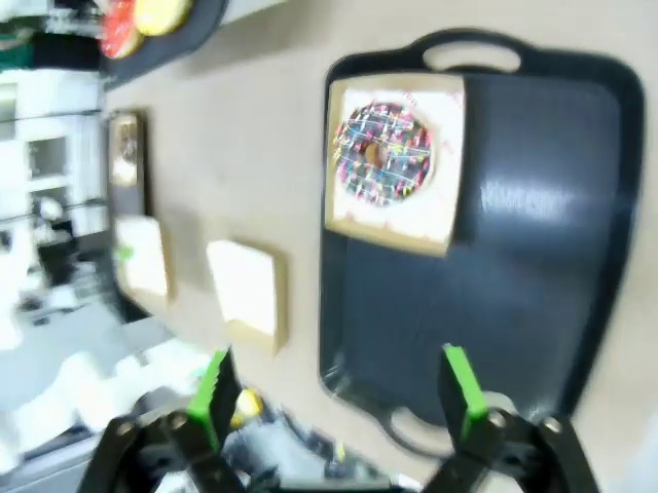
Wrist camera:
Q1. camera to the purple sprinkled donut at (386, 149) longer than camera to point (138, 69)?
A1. no

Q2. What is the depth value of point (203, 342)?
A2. 27 inches

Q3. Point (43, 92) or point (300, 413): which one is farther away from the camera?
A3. point (43, 92)

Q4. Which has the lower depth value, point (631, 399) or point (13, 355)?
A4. point (631, 399)

